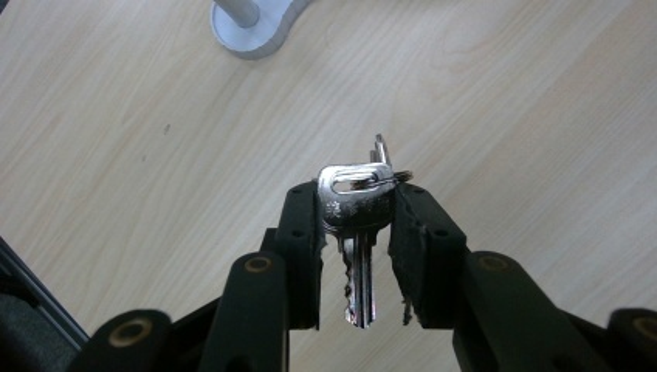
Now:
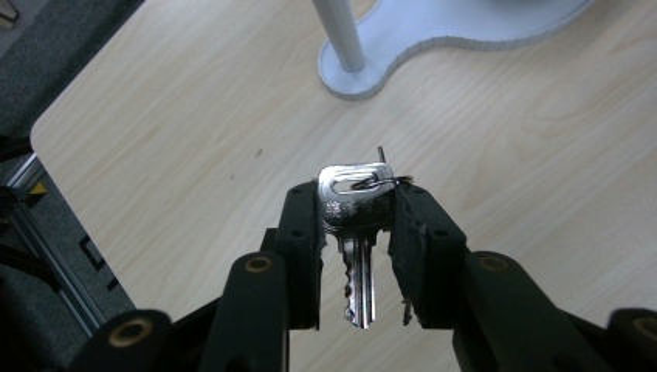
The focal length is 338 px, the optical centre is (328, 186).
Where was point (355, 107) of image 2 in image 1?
[259, 66]
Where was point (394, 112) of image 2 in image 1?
[299, 65]
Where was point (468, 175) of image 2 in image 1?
[382, 123]
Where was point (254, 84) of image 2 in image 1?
[153, 55]
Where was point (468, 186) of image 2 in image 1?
[383, 134]
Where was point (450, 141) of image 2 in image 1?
[359, 89]
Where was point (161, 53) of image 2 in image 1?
[51, 33]
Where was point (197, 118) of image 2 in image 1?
[99, 100]
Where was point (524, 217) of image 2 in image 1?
[443, 159]
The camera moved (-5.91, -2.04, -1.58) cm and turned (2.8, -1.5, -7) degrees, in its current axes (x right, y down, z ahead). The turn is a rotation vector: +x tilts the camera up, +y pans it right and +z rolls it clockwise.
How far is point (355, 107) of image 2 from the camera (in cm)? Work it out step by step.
Same point in image 1: (259, 66)
Lens distortion: small
With the camera's turn undone = (259, 66) rotated by (-2.8, 1.5, 7) degrees = (283, 78)
Parallax in x = 283 - 355 = -72 px
Pixels from centre = 283 - 328 = -45 px
Depth = (focal length · move right - pixels from centre · move ahead) / parallax = (338 · (-5.91) - (-45) · (-1.58)) / (-72) = (-1997.58 - 71.1) / (-72) = -2068.68 / (-72) = 28.7 cm
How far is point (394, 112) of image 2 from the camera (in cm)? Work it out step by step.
Same point in image 1: (299, 65)
Lens distortion: small
With the camera's turn undone = (299, 65) rotated by (-2.8, 1.5, 7) degrees = (322, 81)
Parallax in x = 322 - 394 = -72 px
Pixels from centre = 322 - 328 = -6 px
Depth = (focal length · move right - pixels from centre · move ahead) / parallax = (338 · (-5.91) - (-6) · (-1.58)) / (-72) = (-1997.58 - 9.48) / (-72) = -2007.06 / (-72) = 27.9 cm
